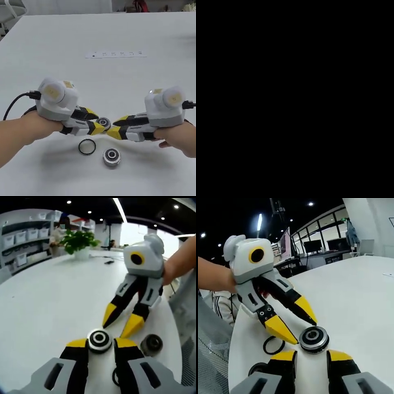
Input: Give me the depth of the wheel near (313,339). Measure in centimetres.
Output: 12.1
Input: Pick the nearer of pixel (349,359) and pixel (240,315).
Output: pixel (349,359)
Input: Pixel (352,224) or pixel (244,363): which one is farther away from the camera?
Output: pixel (352,224)
Input: If I'm looking through this camera, how far away is pixel (263,352)? Measure in centimetres.
Output: 15.0
Input: Looking at this photo, what's the depth of pixel (357,240)? Measure in centimetres.
Output: 170.3
